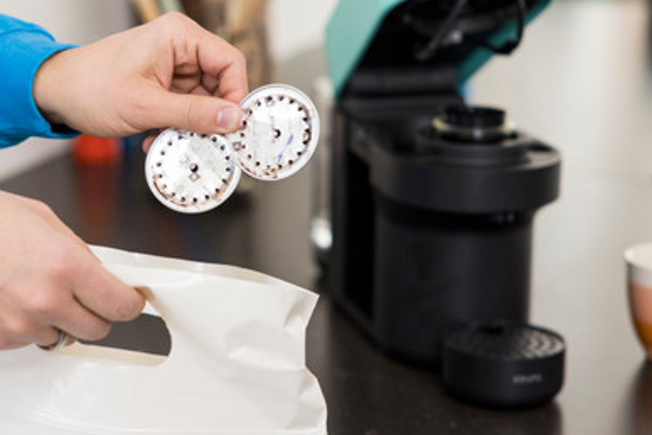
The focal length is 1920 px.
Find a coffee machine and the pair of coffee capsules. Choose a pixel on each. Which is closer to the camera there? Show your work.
Coffee machine: at (427, 132), depth ≈ 142.2 cm
Pair of coffee capsules: at (235, 152), depth ≈ 116.2 cm
Compare the depths: 116.2 < 142.2
Closer: pair of coffee capsules
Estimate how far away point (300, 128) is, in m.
1.160
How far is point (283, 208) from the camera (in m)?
1.794
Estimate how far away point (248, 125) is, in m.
1.164
